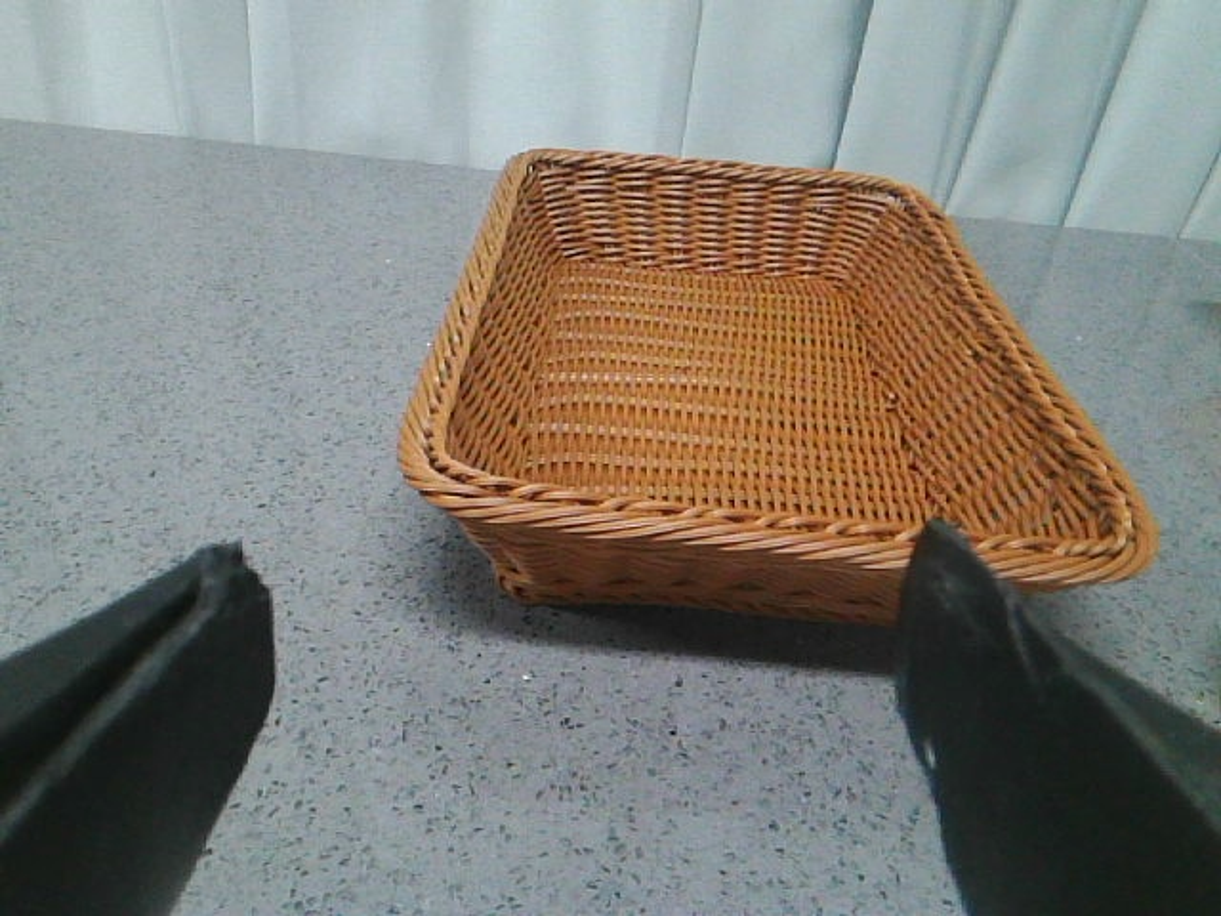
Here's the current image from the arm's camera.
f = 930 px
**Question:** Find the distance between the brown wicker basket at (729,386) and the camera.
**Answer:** I'd estimate 44.9 centimetres.

